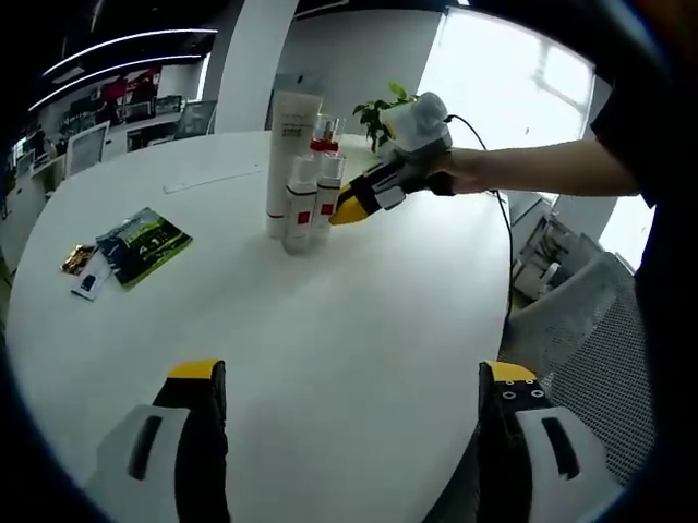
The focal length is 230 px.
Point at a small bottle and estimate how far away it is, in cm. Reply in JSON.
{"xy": [301, 187], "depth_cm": 22.9}
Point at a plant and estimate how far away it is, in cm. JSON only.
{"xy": [376, 131], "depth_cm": 85.5}
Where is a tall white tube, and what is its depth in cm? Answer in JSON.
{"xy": [297, 109], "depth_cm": 20.5}
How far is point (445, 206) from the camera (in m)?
0.61
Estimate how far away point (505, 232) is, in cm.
62.0
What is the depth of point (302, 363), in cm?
17.2
